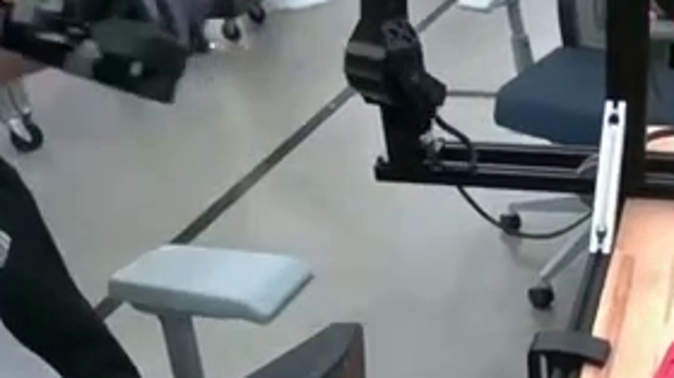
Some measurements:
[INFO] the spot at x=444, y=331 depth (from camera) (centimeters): 206.2
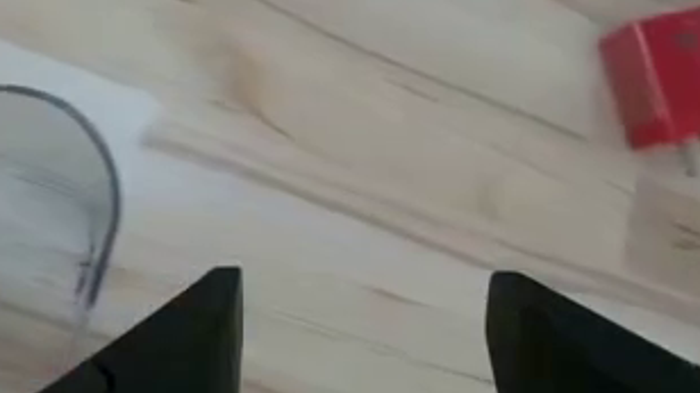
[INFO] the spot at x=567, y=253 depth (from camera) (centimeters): 33.3
